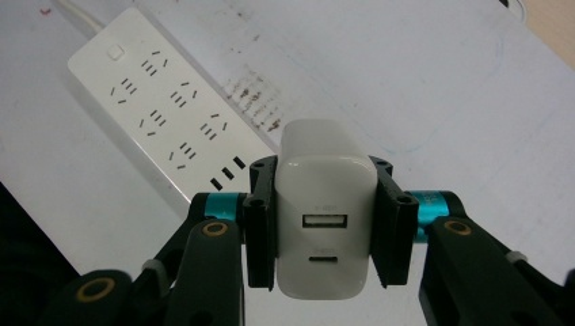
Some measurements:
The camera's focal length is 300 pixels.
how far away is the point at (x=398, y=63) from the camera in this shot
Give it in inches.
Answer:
approximately 11.7 in
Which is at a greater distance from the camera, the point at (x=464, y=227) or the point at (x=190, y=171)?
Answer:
the point at (x=190, y=171)
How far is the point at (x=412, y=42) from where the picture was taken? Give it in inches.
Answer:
approximately 11.8 in
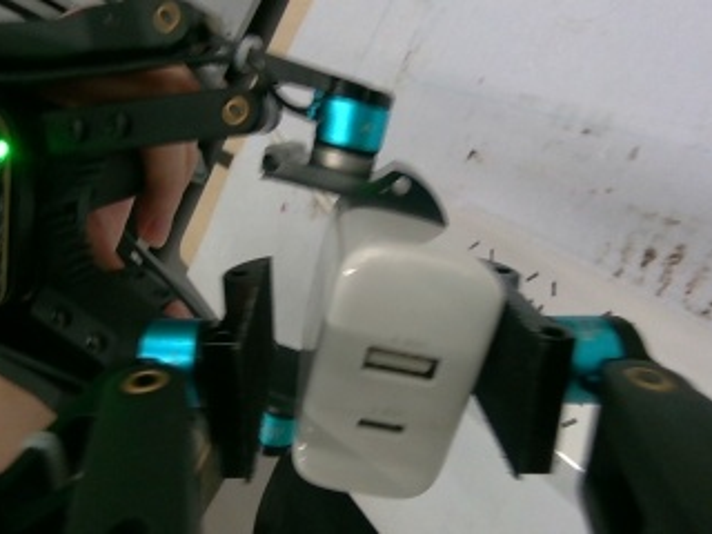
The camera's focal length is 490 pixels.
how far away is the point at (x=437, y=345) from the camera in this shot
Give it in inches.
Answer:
approximately 3.5 in
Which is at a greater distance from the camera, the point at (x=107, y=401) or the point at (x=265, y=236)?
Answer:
the point at (x=265, y=236)
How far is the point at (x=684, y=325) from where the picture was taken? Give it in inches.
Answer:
approximately 9.5 in
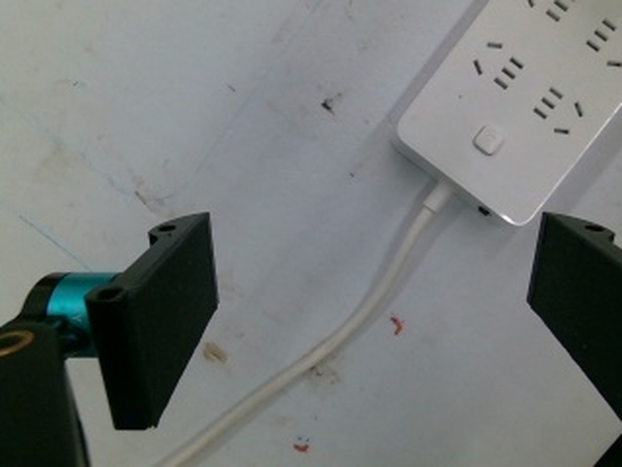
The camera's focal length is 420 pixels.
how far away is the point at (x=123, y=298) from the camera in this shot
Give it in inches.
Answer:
approximately 2.8 in
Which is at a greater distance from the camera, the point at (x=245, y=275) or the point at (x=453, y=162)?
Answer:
the point at (x=245, y=275)
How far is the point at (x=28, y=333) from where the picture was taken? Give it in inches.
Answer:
approximately 2.7 in
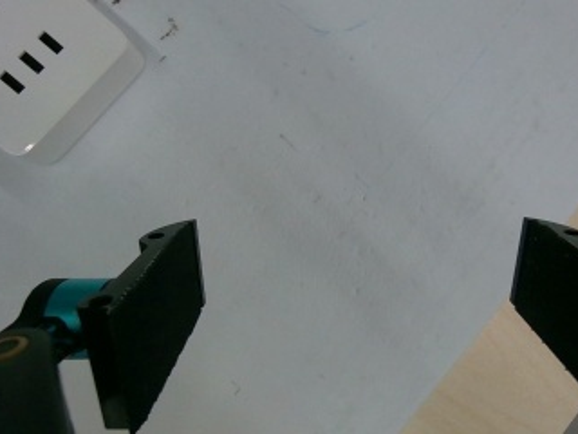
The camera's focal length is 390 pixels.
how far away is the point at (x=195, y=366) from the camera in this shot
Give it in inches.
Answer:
approximately 9.5 in
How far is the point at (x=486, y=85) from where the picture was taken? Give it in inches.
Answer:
approximately 9.8 in
